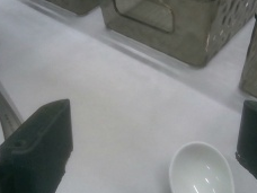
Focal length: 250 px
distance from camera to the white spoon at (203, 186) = 0.168 m.
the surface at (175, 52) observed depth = 0.263 m.
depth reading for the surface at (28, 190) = 0.066 m.
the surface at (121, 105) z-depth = 0.237 m.
